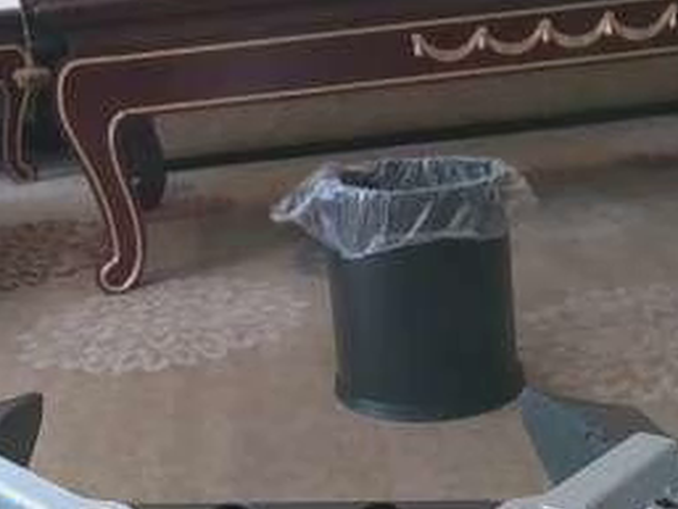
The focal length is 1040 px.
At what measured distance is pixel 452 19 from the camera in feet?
5.723

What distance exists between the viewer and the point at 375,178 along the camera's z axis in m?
1.315

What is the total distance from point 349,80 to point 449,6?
21.3 cm

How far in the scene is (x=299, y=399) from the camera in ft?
4.187

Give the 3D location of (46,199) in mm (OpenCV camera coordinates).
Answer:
(-764, -145, 2658)

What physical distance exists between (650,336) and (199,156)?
1.754 metres

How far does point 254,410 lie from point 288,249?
2.413ft

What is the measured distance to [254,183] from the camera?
104.74 inches

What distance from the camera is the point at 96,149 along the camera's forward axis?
5.619 ft

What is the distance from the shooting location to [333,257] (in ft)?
3.931

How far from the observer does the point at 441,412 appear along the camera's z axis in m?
1.190

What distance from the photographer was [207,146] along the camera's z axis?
2887 mm

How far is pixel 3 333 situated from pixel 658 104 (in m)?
2.084

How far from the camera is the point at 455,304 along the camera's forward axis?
1162 millimetres

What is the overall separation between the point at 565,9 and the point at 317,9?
16.43 inches

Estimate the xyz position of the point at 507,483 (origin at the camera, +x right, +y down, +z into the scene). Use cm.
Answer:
(15.8, 21.7, 103.5)

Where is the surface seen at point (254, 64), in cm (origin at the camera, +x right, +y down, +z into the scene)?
(-14.2, -31.8, 172.1)

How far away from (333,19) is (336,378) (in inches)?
27.11
